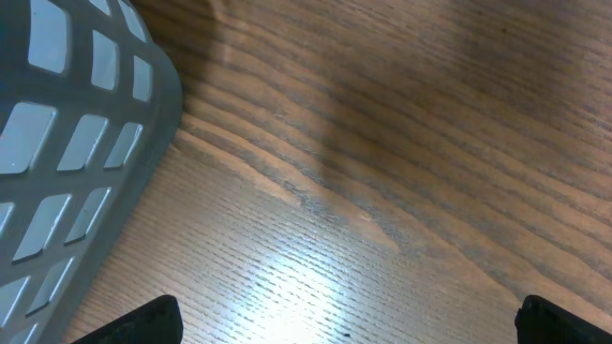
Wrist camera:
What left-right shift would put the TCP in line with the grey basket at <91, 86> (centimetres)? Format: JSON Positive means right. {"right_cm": -8.7}
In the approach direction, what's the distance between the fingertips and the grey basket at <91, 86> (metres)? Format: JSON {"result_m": 0.052}
